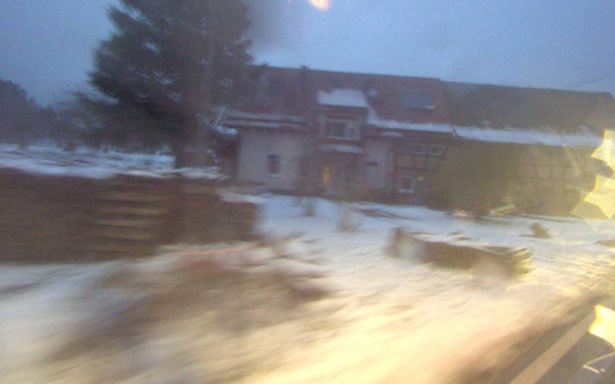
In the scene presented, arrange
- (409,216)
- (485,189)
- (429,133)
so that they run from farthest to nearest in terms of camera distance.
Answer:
(429,133)
(409,216)
(485,189)

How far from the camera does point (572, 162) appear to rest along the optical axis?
23203 millimetres

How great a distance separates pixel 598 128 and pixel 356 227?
23.4 metres

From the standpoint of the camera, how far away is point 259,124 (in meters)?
22.8

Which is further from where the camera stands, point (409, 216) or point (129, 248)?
point (409, 216)

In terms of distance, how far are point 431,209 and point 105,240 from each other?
14694mm

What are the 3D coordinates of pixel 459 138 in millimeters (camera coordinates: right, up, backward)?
(9704, 3310, -23205)

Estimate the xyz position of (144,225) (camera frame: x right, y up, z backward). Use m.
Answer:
(-3.29, -0.65, -7.25)

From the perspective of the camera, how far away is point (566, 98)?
26.5m

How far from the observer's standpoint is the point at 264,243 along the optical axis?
800cm

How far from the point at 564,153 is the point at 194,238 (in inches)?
961

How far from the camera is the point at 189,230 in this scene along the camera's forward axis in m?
8.64

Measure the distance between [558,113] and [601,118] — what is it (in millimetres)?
2870

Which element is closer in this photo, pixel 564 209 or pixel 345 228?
pixel 345 228

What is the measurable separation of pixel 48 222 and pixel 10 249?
805 millimetres

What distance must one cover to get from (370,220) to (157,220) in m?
6.66

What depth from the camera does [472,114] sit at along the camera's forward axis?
979 inches

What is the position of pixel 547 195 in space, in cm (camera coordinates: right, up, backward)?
(1533, -23, -2322)

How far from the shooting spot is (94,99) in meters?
20.7

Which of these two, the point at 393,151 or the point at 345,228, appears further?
the point at 393,151

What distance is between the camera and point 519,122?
968 inches

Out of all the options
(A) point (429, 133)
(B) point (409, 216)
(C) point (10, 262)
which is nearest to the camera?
(C) point (10, 262)

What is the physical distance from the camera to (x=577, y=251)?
28.0ft
